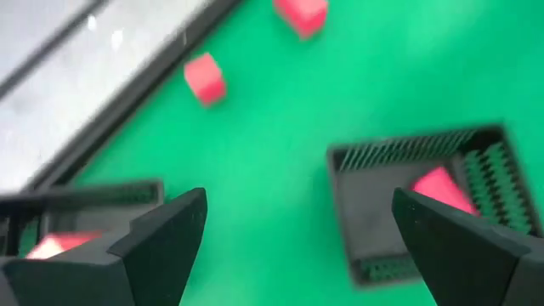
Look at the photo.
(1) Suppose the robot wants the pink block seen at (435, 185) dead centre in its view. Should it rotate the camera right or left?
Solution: Right.
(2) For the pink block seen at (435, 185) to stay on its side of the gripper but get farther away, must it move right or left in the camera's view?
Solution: Right.
